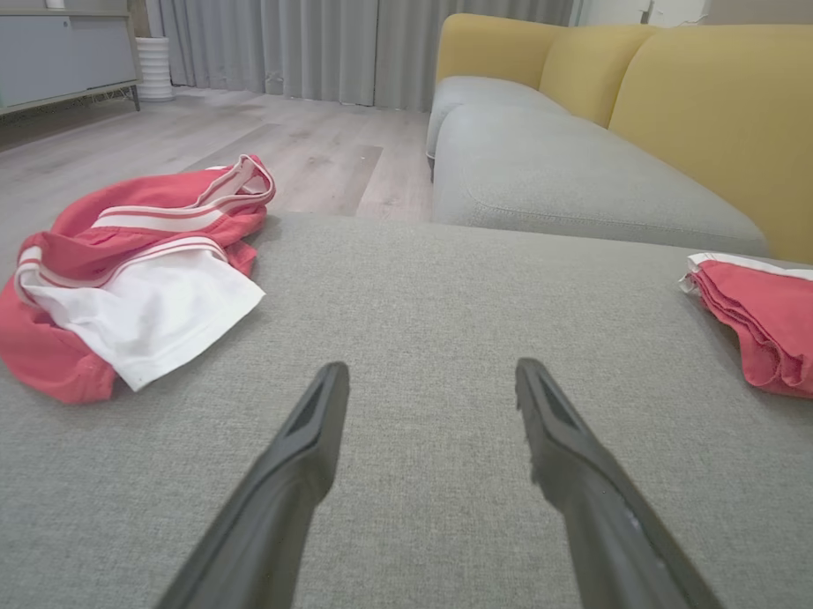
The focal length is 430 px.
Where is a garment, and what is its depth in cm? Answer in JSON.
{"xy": [130, 289], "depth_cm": 27.1}
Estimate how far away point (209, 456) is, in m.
0.211
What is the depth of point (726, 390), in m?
0.277
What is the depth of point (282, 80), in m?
3.464
